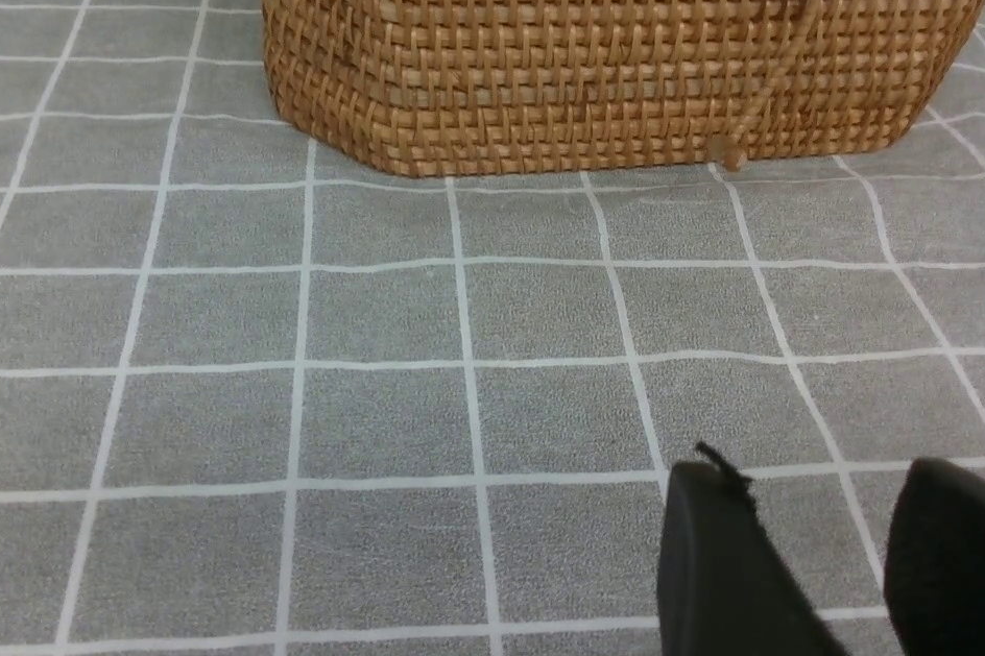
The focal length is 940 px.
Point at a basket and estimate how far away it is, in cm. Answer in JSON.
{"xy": [506, 39], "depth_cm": 29.8}
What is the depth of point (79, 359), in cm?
26.5
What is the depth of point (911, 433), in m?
0.261
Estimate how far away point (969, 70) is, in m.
0.397
